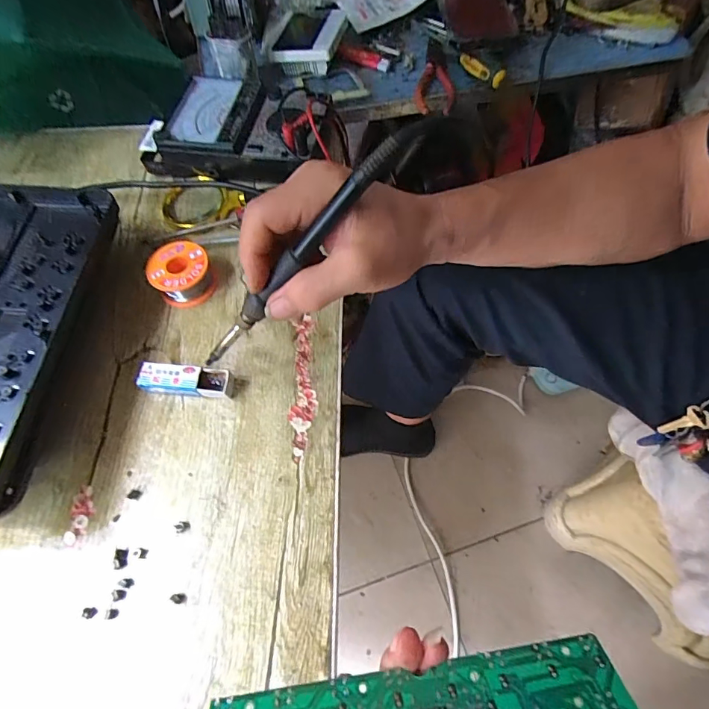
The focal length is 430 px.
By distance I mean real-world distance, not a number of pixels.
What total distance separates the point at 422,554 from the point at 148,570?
20.80 inches

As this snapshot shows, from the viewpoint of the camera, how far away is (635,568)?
23.70 inches

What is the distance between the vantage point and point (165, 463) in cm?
33.5

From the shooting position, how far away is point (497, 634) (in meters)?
0.670

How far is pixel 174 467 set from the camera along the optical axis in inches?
13.13

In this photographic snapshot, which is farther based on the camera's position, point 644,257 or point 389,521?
point 389,521

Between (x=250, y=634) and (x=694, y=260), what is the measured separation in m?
0.435

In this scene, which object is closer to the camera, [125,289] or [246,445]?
[246,445]

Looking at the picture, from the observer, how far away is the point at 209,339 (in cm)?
38.4

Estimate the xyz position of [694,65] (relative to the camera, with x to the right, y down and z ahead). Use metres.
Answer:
(0.601, -0.511, 0.766)

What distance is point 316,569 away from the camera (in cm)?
29.8

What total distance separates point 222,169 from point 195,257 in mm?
129

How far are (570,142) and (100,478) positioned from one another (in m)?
1.005

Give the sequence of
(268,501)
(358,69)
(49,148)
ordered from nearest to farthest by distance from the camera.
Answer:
(268,501)
(49,148)
(358,69)

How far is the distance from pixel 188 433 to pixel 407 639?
21.6cm

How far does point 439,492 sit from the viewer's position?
0.770 m

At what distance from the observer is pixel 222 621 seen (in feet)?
0.942

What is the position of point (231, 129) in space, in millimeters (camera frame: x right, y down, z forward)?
(-125, -229, 440)

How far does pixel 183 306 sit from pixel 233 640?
27.0cm

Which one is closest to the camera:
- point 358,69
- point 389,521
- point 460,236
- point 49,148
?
point 460,236

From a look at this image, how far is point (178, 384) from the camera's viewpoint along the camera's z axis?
1.126 ft

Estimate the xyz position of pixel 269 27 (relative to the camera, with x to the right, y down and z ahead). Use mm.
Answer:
(-119, -460, 610)

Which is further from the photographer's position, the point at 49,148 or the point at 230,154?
the point at 49,148
